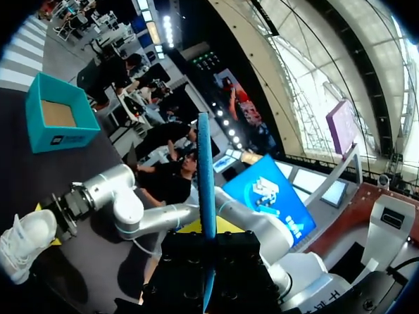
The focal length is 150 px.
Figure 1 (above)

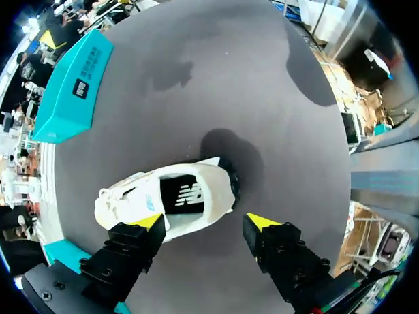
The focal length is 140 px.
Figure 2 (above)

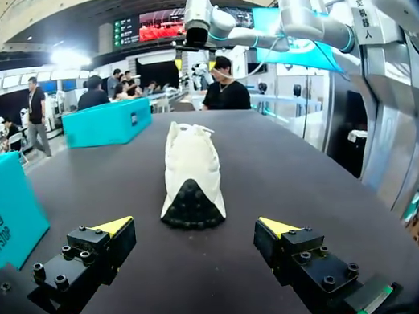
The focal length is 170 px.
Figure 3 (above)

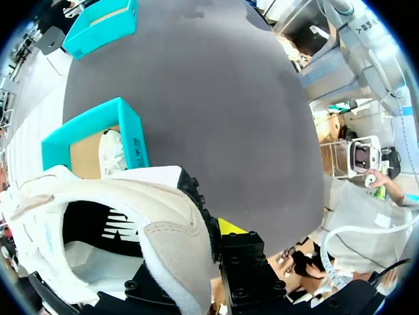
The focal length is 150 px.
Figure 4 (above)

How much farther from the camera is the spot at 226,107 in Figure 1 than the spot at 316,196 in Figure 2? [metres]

5.38 metres.

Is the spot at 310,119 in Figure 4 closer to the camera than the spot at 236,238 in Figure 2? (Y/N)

N.

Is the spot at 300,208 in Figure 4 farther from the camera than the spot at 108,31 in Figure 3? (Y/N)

N.

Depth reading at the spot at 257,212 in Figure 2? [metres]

About 0.23 metres.

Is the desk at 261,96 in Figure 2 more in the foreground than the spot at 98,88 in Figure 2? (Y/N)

Y.

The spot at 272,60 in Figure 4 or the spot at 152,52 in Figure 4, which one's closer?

The spot at 152,52 in Figure 4.

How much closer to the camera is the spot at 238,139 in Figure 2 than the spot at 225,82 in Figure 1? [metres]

5.14 metres.

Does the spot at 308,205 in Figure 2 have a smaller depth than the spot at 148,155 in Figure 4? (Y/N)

Y.

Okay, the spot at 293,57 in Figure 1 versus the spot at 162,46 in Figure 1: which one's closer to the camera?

The spot at 293,57 in Figure 1.

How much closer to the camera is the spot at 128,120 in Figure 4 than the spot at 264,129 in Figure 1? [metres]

5.48 metres.

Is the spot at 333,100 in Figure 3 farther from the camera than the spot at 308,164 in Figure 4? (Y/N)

Y.

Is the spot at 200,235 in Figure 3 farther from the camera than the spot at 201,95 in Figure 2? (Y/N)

N.

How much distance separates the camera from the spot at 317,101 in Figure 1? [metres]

About 3.71 metres.

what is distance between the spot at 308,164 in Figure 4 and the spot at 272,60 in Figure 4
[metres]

About 0.44 metres.

